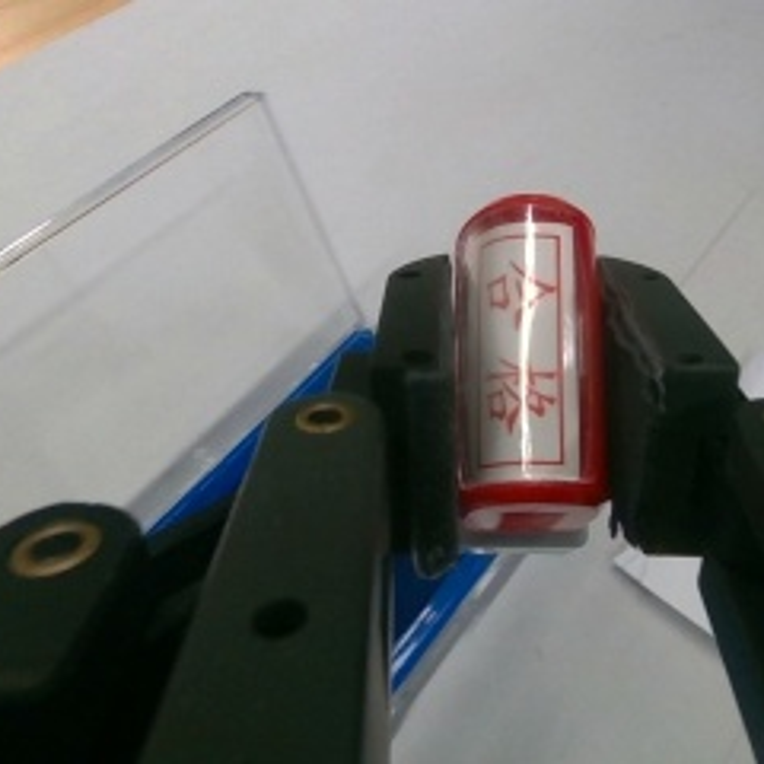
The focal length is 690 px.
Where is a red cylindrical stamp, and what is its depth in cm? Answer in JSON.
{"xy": [526, 294], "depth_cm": 10.3}
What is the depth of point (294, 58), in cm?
32.3
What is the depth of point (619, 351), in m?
0.098
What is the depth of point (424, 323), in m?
0.094
